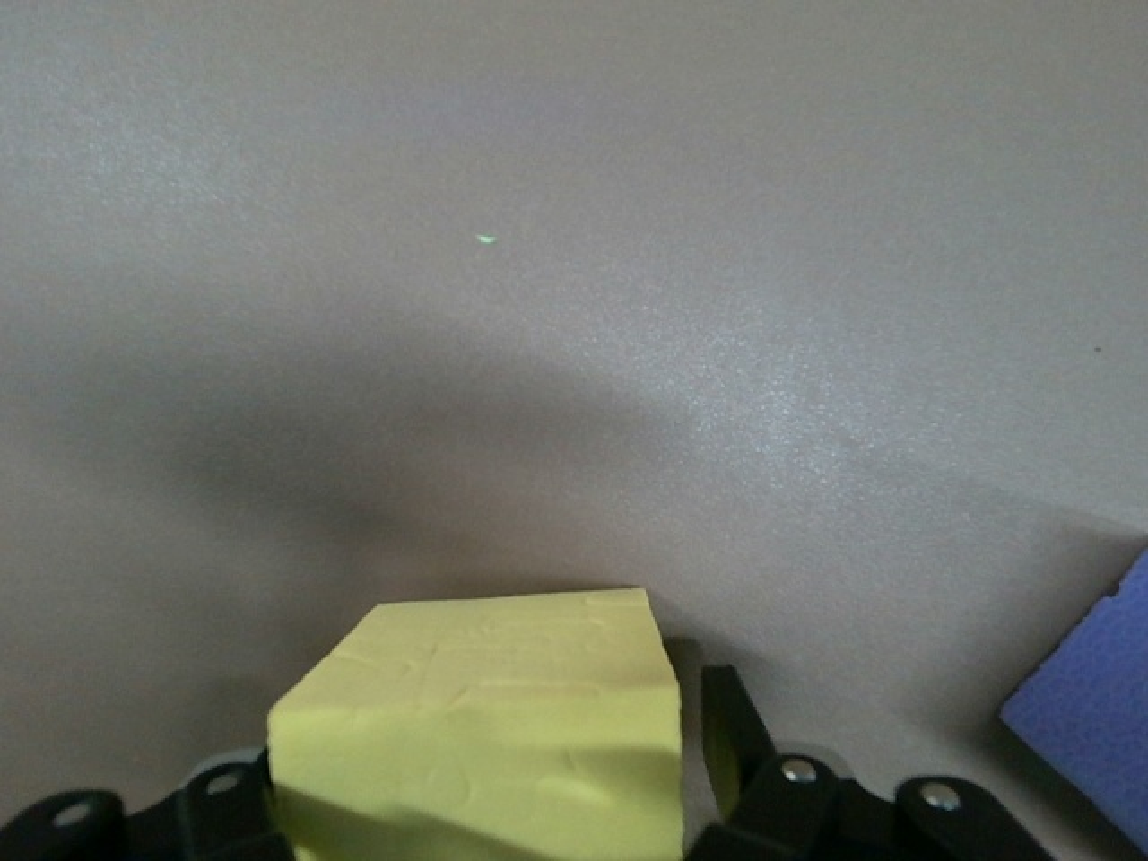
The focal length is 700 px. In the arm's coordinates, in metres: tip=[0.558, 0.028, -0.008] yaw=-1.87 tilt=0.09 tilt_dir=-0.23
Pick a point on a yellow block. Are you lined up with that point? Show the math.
Yellow block: at (485, 736)
Where the gripper would land: (532, 686)
Error right in the picture ≈ -0.002 m
Error up in the picture ≈ 0.018 m (measured in the arm's xy plane; from this camera angle, the point appears below the landing spot)
Picture right, in the arm's axes = (cos(yaw), sin(yaw)) = (cos(-1.87), sin(-1.87)) = (-0.295, -0.956)
Picture up, in the arm's axes = (-sin(yaw), cos(yaw)) = (0.956, -0.295)
Move = error right × picture right + error up × picture up = -0.002 × (-0.295, -0.956) + 0.018 × (0.956, -0.295) = (0.018, -0.003) m
New position = tip + move = (0.558, 0.028) + (0.018, -0.003) = (0.576, 0.025) m
Distance to move = √(0.018² + (-0.003)²) = 0.018 m
Lined up (within 0.02 m)? 0.018 < 0.02, so yes
